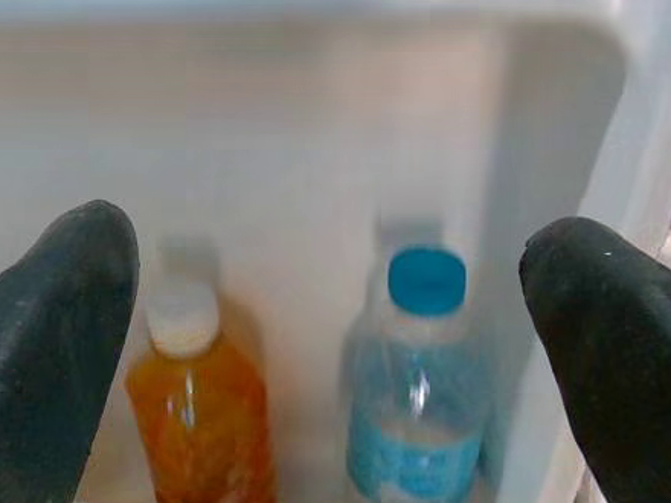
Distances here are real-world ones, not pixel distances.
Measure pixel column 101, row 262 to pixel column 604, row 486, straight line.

About 2.9 inches, straight-line.

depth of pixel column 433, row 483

The camera is 9.6 inches from pixel column 433, row 483.

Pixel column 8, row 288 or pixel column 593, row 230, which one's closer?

Closer: pixel column 8, row 288

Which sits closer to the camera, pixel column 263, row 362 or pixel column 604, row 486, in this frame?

Pixel column 604, row 486 is closer to the camera.

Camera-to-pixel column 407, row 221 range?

Pixel column 407, row 221 sits about 10.2 inches away.

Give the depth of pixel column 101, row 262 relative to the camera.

I'd say 3.2 inches.

